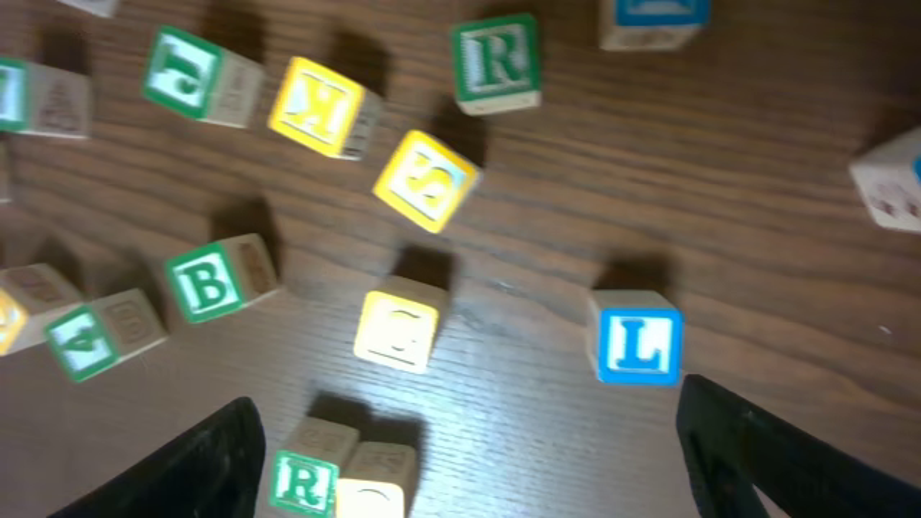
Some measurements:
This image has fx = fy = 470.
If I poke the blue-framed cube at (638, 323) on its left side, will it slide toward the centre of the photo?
No.
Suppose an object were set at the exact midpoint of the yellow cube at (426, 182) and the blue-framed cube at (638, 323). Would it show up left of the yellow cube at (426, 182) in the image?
No.
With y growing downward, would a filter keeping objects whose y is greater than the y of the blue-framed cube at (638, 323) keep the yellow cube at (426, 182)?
No.
